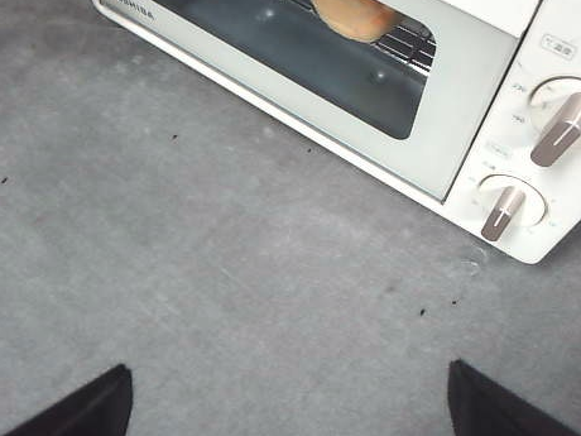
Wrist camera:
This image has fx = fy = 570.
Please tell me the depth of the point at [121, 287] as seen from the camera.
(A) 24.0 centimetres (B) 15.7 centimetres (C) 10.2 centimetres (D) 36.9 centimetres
D
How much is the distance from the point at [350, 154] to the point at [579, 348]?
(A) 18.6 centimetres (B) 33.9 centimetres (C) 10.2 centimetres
A
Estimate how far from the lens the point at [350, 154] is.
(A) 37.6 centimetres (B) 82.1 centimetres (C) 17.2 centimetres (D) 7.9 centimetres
A
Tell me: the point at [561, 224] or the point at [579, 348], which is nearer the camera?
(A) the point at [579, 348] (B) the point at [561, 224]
B
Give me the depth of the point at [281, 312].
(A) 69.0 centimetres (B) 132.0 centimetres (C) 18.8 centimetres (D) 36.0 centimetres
D
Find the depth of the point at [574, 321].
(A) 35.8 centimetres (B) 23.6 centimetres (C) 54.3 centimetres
A
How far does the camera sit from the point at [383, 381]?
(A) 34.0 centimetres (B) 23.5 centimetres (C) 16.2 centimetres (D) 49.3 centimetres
A
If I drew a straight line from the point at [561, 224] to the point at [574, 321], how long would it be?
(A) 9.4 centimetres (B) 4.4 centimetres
A
